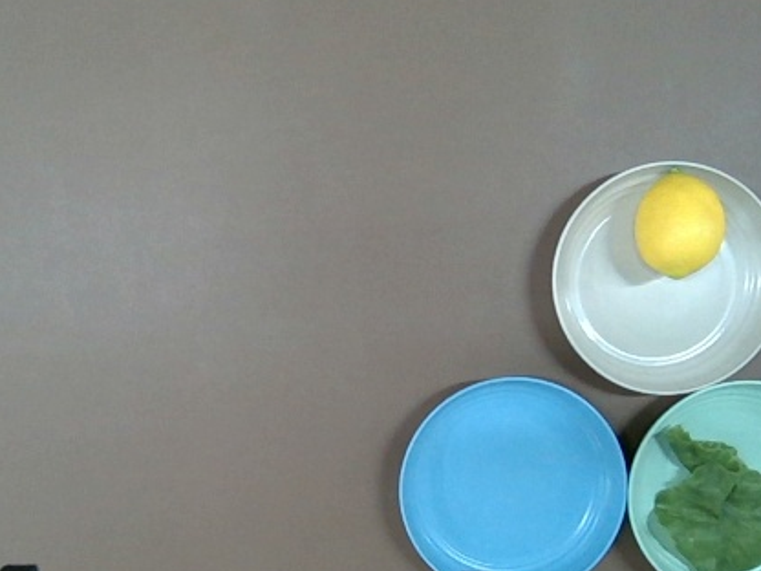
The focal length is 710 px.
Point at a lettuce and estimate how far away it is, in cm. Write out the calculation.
Pixel: (716, 517)
Endpoints: (666, 549), (743, 463)
Size in the image = sqrt((743 - 666)^2 + (549 - 463)^2) = 115 px
Actual size: about 9.9 cm
Depth = focal length * actual size / size in the image = 710 * 9.9 / 115 = 61.1 cm
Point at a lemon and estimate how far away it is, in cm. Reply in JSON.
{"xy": [681, 226], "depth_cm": 55.4}
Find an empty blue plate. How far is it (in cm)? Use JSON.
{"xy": [513, 489], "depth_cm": 63.2}
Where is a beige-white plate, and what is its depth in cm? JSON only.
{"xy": [664, 337], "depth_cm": 61.2}
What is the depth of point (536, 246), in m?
0.62
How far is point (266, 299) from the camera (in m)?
0.64
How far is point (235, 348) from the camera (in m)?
0.64
